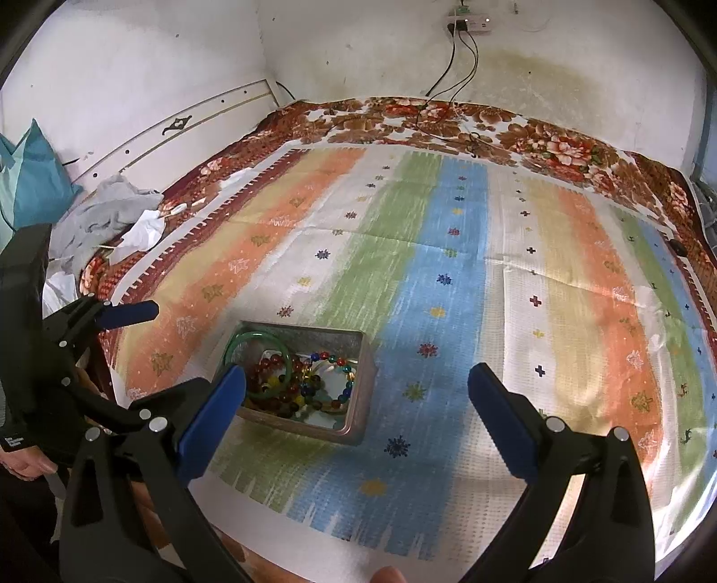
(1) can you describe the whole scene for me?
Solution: a striped, multicoloured cloth is spread over a red and brown floral one, with a metal-looking container of beaded jewellery and a green bangle sitting on it. dark gripper arms with blue tips reach in from the left and the bottom. behind are pale, stained walls with a power socket and cables, and some crumpled fabric and a teal bag are off to the left.
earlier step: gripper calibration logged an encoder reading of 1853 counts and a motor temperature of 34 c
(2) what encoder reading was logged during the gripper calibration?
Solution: the encoder reading was 1853 counts.
(3) Distance from the tin at (354, 431) to the spot at pixel (562, 126)? [centimetres] No need to be exact.
Solution: ~123 centimeters
(4) Tell me how far into the scene the spot at pixel (220, 410) sits, measured from the camera. [centimetres] No need to be exact.
Solution: ~8 centimeters
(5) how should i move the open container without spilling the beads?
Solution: keep it level and move slowly
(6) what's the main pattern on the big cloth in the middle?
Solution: colourful stripes with small snowflake-like motifs
